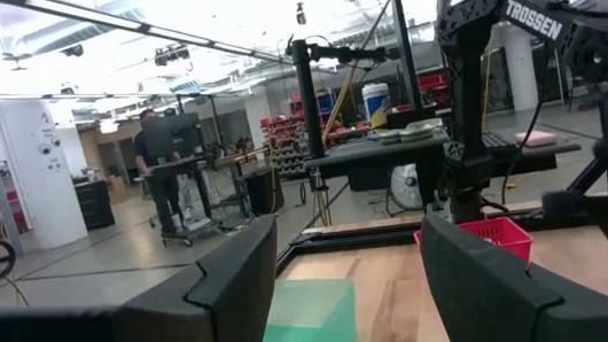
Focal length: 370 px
Q1. How far back from the lens is point (88, 185)?
[A] 8.13 metres
[B] 4.76 metres
A1. B

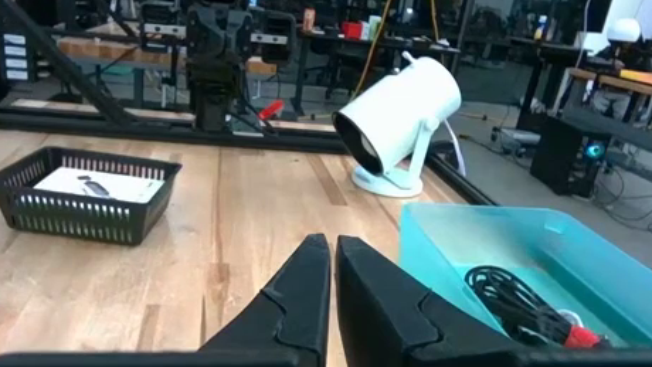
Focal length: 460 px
Q2. How far back from the lens is point (587, 149)?
[A] 5.51 metres
[B] 3.21 metres
[C] 1.86 metres
[D] 1.08 metres
A2. B

